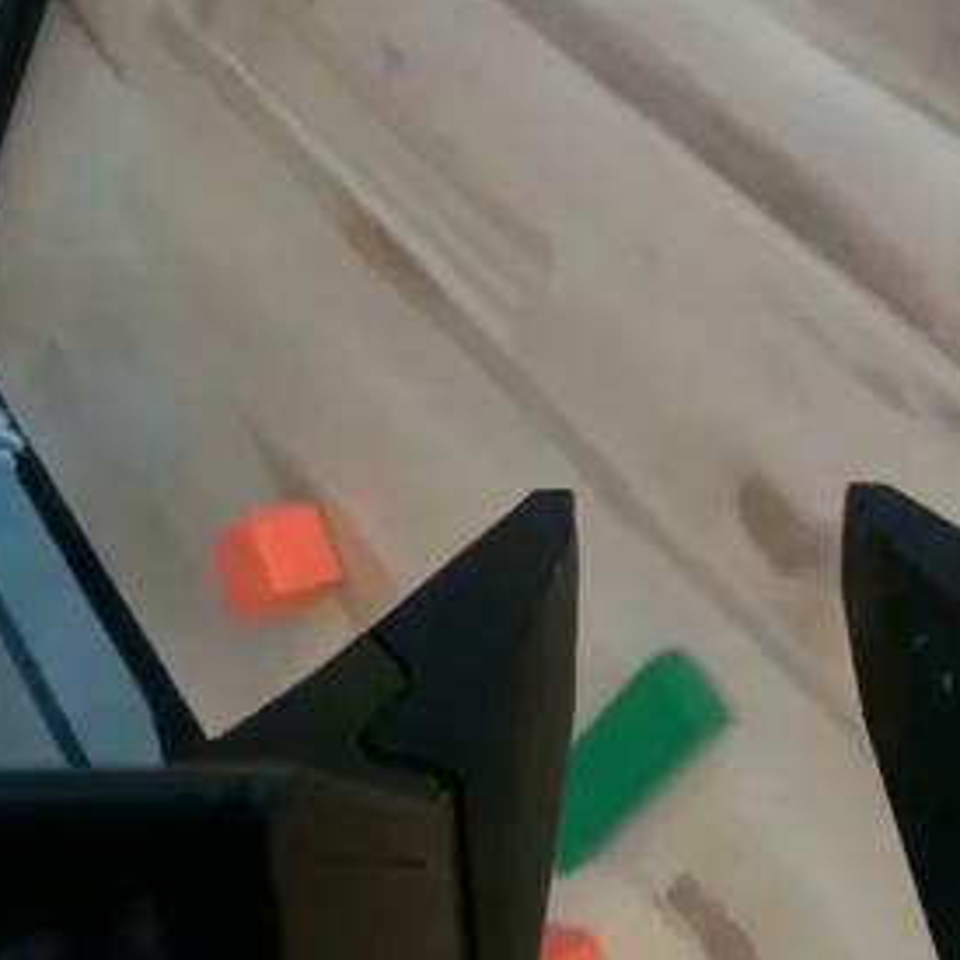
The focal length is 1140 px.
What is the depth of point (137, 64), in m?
0.50
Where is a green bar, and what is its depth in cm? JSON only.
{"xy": [637, 748], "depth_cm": 32.4}
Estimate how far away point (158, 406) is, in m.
0.49
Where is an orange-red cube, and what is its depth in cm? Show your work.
Location: (281, 567)
Edge pixels: (222, 577), (328, 542)
Apparent span = √((328 - 222)² + (577 - 542)²) = 112 px
True span ≈ 3.9 cm
Distance = focal length × true span / apparent span = 1140 × 3.9 / 112 = 39.7 cm
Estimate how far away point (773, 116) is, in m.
0.31
